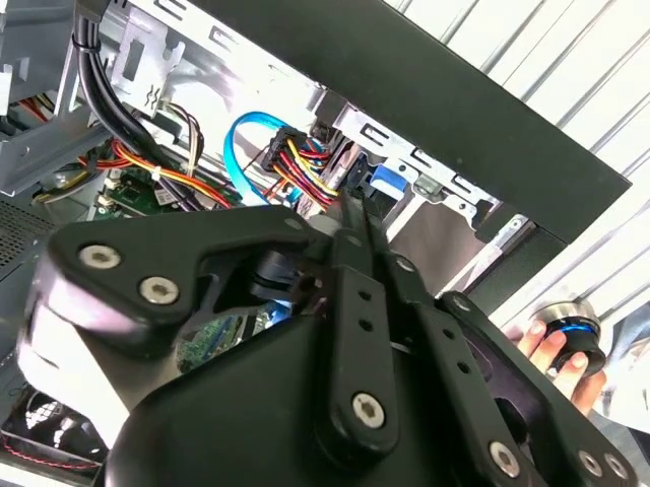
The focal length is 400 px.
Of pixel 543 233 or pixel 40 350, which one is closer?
pixel 40 350

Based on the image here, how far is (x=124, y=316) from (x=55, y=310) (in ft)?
0.05

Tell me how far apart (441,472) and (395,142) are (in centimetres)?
12.8

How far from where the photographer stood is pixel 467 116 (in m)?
0.16

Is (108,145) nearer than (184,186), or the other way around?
(184,186)

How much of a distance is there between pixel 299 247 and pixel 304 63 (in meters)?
0.08

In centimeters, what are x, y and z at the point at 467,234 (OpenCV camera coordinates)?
(8.5, -0.4, 23.9)

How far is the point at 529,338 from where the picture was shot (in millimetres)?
416

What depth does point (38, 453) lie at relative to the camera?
1.076ft

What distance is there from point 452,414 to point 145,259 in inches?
2.54

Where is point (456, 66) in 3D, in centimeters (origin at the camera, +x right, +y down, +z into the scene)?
(4.9, -6.4, 14.7)

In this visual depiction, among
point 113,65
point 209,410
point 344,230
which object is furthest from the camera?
point 113,65

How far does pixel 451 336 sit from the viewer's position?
3.75 inches

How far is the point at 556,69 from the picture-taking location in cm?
30.6

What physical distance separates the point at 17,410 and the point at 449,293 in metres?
0.39

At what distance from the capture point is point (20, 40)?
23.8 centimetres

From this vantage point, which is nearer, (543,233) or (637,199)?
(543,233)

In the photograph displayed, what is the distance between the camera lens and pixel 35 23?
0.24m

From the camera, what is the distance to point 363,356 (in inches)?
2.95

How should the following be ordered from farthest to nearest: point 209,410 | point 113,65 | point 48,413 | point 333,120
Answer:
1. point 48,413
2. point 113,65
3. point 333,120
4. point 209,410

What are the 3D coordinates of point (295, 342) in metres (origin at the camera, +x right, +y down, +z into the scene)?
(-0.006, 0.021, 0.081)

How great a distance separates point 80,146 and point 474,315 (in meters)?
0.27

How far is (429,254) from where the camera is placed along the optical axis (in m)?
0.29
